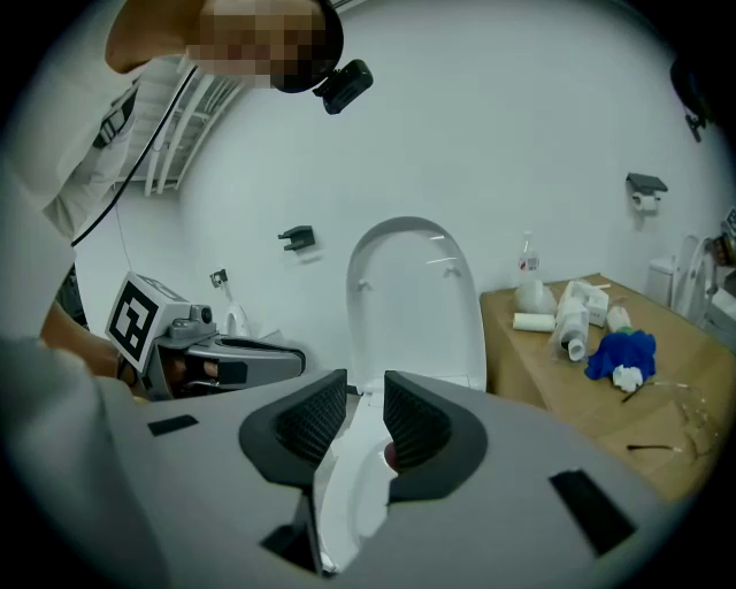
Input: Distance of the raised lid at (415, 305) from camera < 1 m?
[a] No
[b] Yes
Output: [b]
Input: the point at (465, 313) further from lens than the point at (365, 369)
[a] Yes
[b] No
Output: [b]
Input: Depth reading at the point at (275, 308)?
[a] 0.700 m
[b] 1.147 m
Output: [b]
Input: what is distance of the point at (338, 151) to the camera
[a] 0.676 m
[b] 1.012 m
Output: [a]
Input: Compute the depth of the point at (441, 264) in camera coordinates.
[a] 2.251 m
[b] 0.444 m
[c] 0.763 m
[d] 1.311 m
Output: [b]
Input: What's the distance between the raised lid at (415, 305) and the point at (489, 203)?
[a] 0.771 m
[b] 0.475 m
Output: [b]
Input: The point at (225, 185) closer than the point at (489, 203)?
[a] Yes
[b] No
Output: [b]
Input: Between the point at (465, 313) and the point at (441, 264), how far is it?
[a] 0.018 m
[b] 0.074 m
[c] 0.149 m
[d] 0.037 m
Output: [c]
